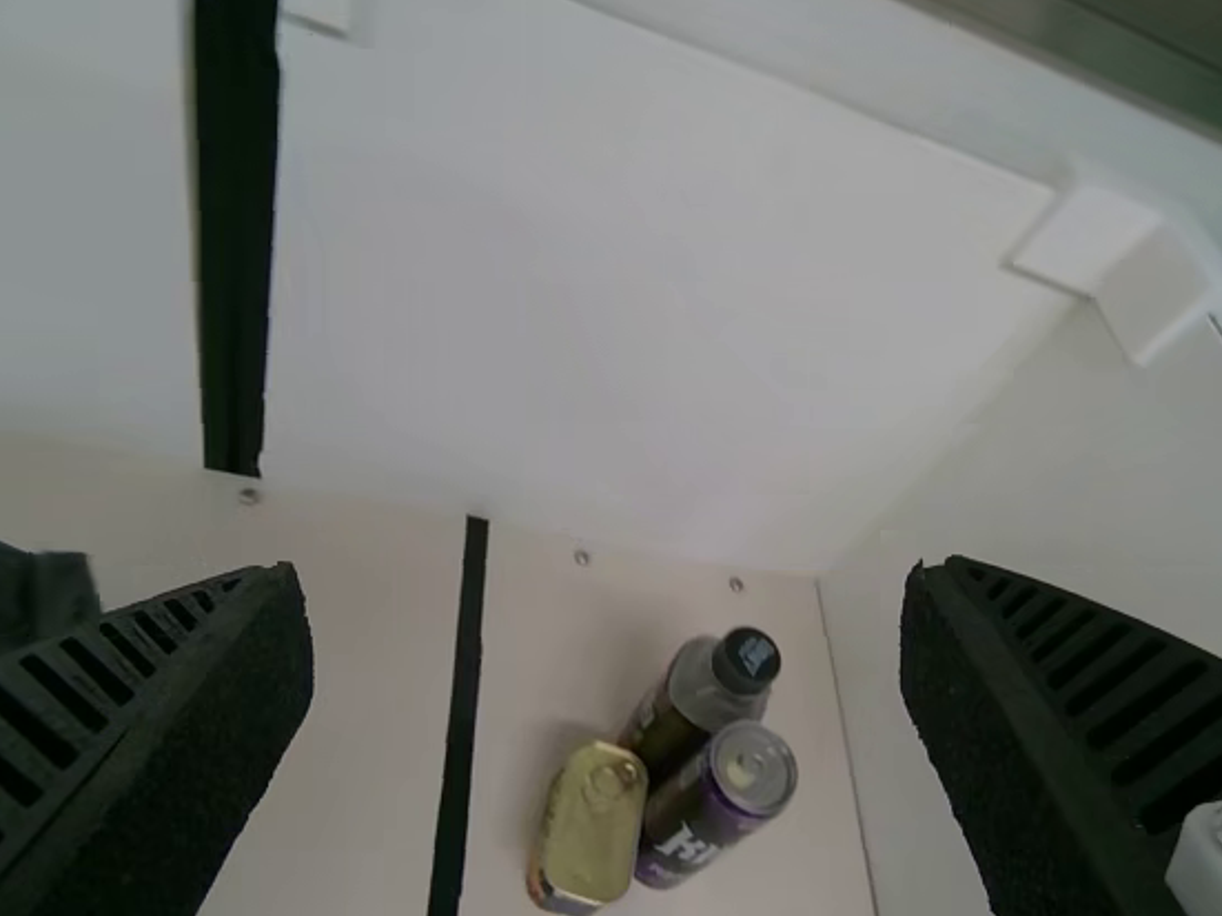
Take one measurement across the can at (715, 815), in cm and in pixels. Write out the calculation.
Actual size ~ 5.1 cm
Edges: (677, 774), (739, 841)
Size in pixels = sqrt((739 - 677)**2 + (841 - 774)**2) = 91 px
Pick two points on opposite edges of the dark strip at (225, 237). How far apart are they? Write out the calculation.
Actual size ~ 4.0 cm
Edges: (198, 237), (271, 237)
Size in pixels = 271 - 198 = 73 px
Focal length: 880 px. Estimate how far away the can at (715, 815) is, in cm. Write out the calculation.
Depth = focal length * actual size / size in pixels = 880 * 5.1 / 91 = 49.3 cm
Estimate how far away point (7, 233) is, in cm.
47.9
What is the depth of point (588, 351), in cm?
57.6
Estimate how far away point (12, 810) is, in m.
0.069
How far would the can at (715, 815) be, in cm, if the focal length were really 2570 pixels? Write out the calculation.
Depth = focal length * actual size / size in pixels = 2570 * 5.1 / 91 = 144.0 cm
